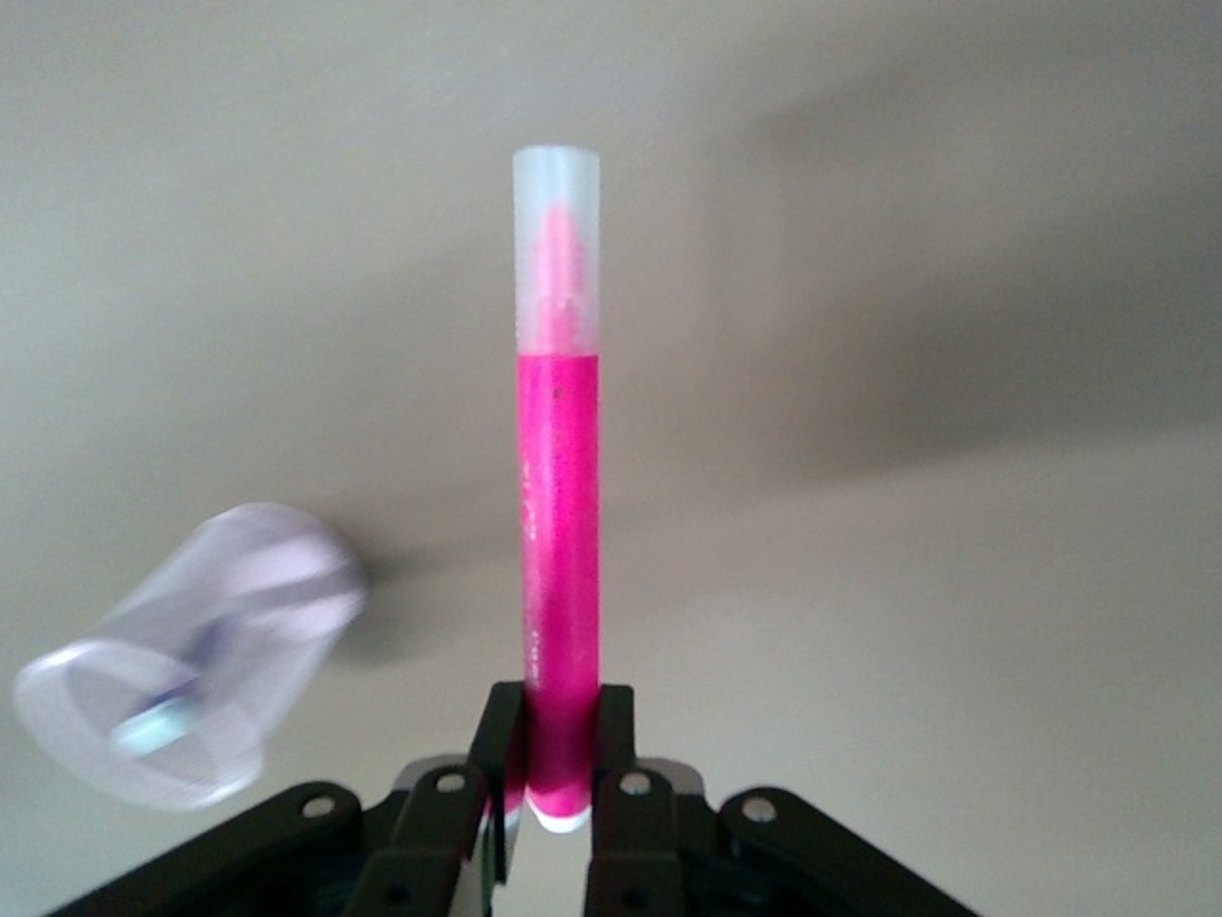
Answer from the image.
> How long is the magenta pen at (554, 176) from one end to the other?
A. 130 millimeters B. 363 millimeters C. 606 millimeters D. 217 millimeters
A.
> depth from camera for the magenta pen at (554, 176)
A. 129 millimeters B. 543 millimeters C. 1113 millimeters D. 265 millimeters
A.
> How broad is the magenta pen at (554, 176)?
14 millimeters
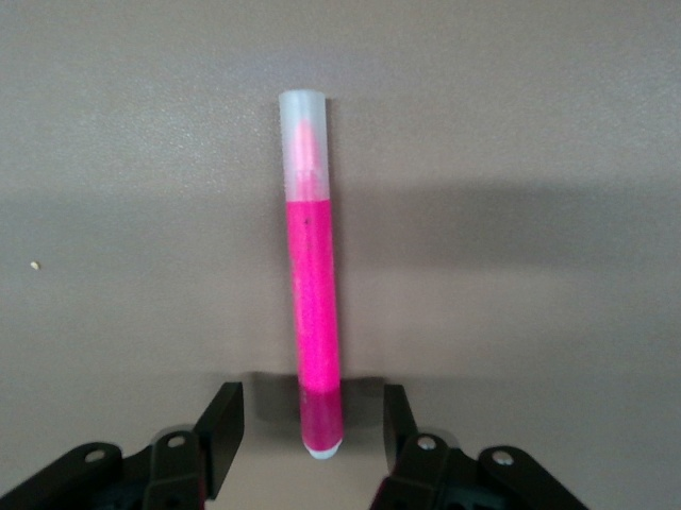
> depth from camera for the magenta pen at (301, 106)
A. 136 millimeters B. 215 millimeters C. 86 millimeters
A.
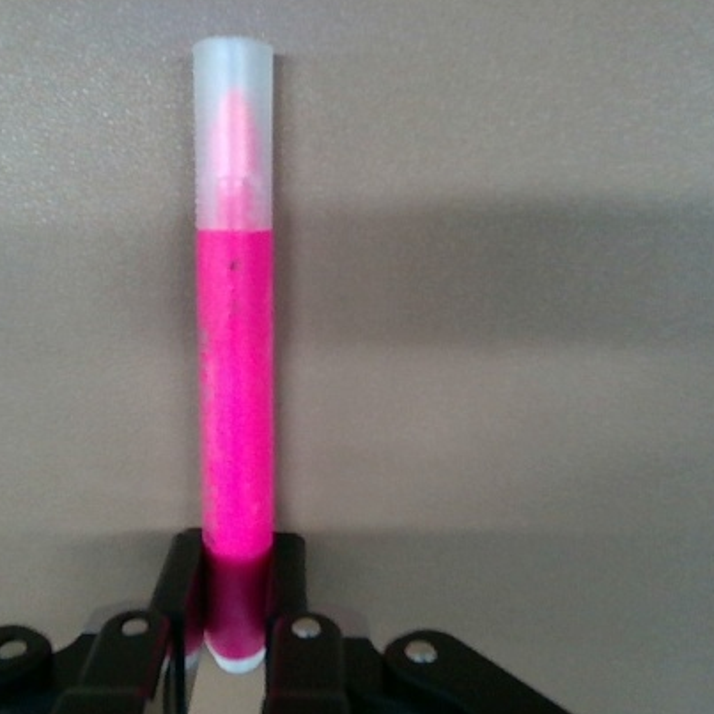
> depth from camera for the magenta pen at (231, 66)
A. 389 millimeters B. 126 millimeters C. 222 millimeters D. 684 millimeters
B.
